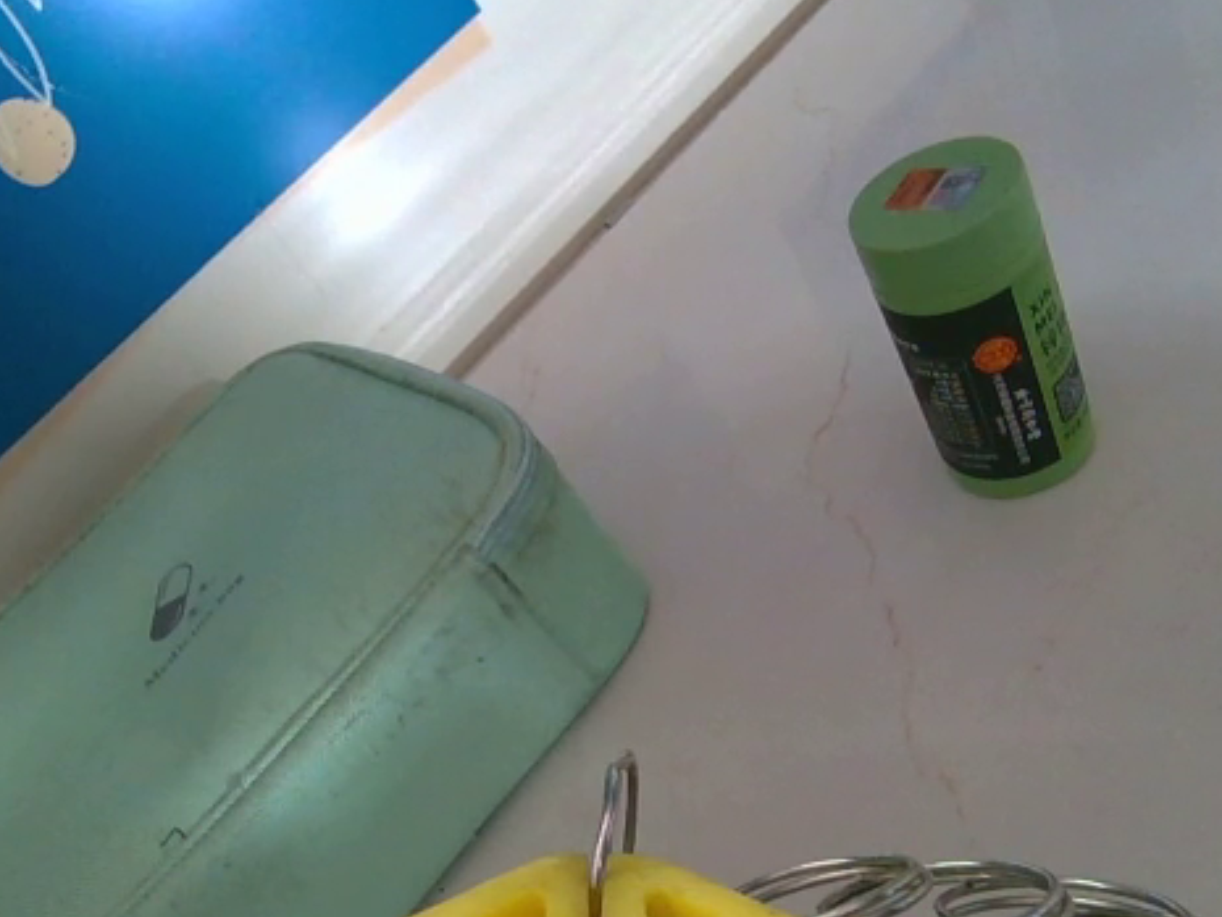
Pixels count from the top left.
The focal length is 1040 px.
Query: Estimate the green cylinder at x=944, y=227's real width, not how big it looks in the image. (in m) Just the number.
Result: 0.046
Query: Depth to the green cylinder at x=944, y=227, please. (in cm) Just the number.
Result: 27.8
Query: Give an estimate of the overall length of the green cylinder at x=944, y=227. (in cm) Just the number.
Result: 11.4
